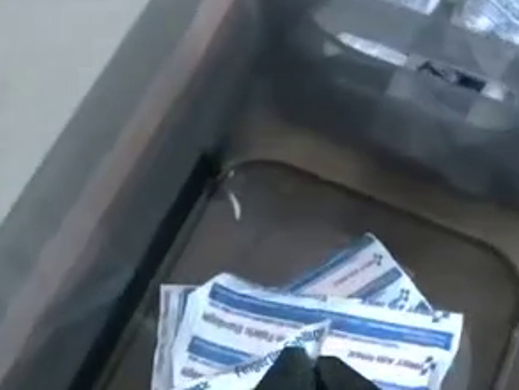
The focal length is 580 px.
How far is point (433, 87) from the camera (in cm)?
16.2
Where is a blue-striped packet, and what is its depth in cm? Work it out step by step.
Pixel: (397, 344)
Endpoints: (181, 326), (453, 363)
Apparent size = √((453 − 181)² + (363 − 326)²) = 275 px
Physical size ≈ 8.2 cm
Depth = focal length × physical size ÷ apparent size = 580 × 8.2 ÷ 275 = 17.3 cm
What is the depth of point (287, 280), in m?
0.200
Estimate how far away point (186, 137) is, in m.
0.183
